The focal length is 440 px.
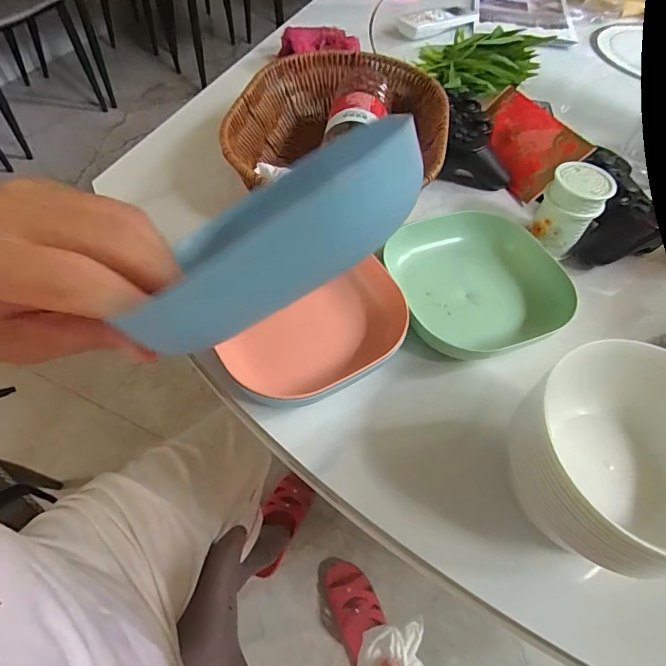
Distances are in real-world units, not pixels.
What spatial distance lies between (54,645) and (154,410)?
2.966 ft

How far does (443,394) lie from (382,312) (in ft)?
0.253

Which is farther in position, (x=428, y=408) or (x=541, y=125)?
(x=541, y=125)

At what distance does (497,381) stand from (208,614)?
1.290 ft

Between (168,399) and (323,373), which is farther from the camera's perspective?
(168,399)

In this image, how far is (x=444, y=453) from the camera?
30.6cm

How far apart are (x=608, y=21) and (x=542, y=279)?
0.745 m

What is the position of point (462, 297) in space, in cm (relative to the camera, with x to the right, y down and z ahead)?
(11.2, -3.1, 37.7)

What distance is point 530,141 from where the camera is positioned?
0.469 metres

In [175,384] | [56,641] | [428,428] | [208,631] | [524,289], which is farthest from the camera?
[175,384]

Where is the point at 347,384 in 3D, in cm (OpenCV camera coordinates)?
(1.0, 3.7, 31.0)

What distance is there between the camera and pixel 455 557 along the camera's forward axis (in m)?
0.262

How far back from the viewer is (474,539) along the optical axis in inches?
10.77

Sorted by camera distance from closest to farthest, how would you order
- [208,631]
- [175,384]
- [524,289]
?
[524,289], [208,631], [175,384]

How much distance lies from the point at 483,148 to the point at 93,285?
41.2 centimetres

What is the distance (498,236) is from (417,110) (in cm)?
19.6

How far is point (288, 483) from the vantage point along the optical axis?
0.989 metres

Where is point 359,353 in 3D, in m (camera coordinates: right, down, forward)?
(0.021, 0.016, 0.335)

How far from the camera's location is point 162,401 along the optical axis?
108.4 cm

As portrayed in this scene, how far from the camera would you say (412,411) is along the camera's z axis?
0.317 meters

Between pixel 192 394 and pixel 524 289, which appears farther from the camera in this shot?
pixel 192 394

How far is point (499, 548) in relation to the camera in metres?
0.272

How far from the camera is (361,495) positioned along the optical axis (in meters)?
0.277
